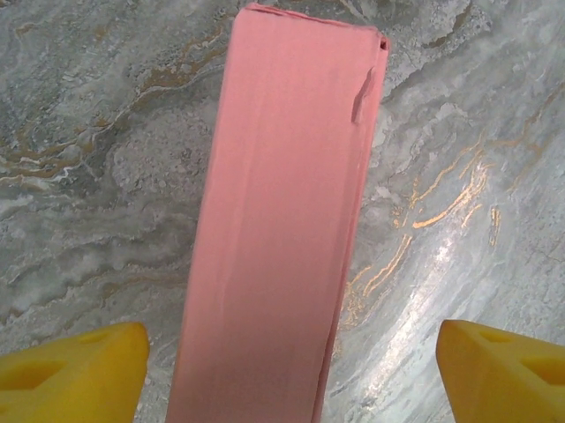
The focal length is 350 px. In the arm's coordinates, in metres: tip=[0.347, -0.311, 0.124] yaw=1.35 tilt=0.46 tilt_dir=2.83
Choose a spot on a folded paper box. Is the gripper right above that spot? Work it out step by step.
Folded paper box: pixel (282, 194)
Where the gripper would land: (291, 337)
Gap right in the image: about -0.002 m
Gap up in the image: about 0.040 m
Image right, in the arm's axes = (cos(yaw), sin(yaw)) = (cos(1.35), sin(1.35)) = (0.219, 0.976)
Image up, in the arm's axes = (-sin(yaw), cos(yaw)) = (-0.976, 0.219)
Move = gap right * image right + gap up * image up = -0.002 * (0.219, 0.976) + 0.040 * (-0.976, 0.219) = (-0.039, 0.007) m
Goal = tip + move = (0.347, -0.311) + (-0.039, 0.007) = (0.308, -0.304) m
Length of the move = sqrt((-0.039)^2 + 0.007^2) = 0.040 m
Lined up (within 0.02 m)? 0.040 >= 0.02, so no
